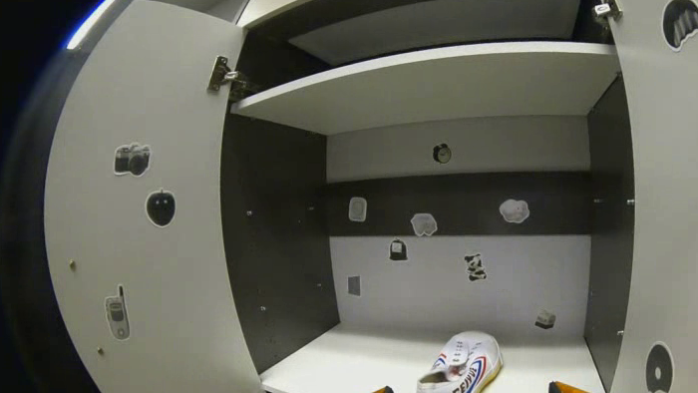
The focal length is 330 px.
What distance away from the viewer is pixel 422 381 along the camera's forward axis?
30.8cm

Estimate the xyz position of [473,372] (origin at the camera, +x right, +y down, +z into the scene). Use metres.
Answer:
(0.140, 0.251, 0.320)

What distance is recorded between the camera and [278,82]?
549mm

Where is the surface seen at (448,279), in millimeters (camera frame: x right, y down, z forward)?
(177, 172, 539)

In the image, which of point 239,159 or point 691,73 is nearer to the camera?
point 691,73

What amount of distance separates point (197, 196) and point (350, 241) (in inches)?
13.20

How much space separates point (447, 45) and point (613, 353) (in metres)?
0.674

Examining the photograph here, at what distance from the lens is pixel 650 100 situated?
150 millimetres

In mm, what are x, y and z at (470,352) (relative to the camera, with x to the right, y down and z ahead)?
(161, 255, 382)

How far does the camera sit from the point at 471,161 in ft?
1.718

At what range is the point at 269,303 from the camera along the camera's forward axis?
1.649ft

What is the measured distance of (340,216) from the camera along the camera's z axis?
0.649m

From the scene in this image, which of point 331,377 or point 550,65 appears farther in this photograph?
point 331,377

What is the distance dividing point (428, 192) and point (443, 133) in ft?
0.411

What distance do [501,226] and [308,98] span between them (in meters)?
0.392

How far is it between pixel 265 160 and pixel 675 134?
1.743 ft

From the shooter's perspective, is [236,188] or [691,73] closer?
[691,73]

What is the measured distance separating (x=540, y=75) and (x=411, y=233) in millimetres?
382

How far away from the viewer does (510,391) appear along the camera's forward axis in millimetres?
308

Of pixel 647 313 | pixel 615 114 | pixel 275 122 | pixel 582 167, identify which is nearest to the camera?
pixel 647 313

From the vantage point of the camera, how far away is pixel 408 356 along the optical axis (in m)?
0.470

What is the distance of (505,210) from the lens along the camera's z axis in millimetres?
491

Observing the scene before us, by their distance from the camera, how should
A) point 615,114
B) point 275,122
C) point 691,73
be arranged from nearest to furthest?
point 691,73, point 615,114, point 275,122
